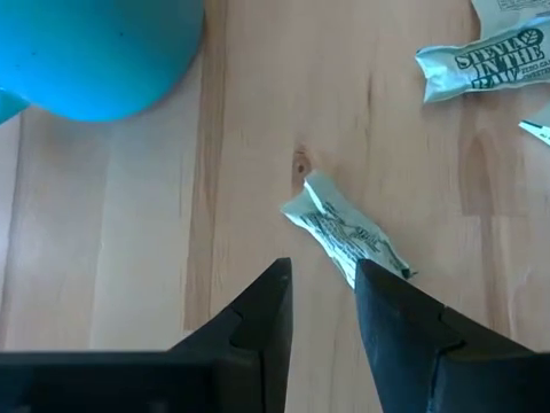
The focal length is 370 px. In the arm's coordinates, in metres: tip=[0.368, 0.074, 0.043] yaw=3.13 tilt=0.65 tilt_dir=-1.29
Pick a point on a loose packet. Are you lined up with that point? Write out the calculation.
Loose packet: at (347, 234)
Going straight down, the gripper lands at: (337, 282)
Offset right in the picture ~ 0.005 m
Offset up in the picture ~ 0.017 m
Picture right, in the arm's axes = (cos(yaw), sin(yaw)) = (cos(3.13), sin(3.13)) = (-1.000, 0.012)
Picture up, in the arm's axes = (-sin(yaw), cos(yaw)) = (-0.012, -1.000)
Move = offset right * picture right + offset up * picture up = 0.005 * (-1.000, 0.012) + 0.017 * (-0.012, -1.000) = (-0.005, -0.017) m
Target = tip + move = (0.368, 0.074) + (-0.005, -0.017) = (0.363, 0.057) m
Length of the move = sqrt((-0.005)**2 + (-0.017)**2) = 0.018 m
Lined up (within 0.02 m)? 0.018 < 0.02, so yes
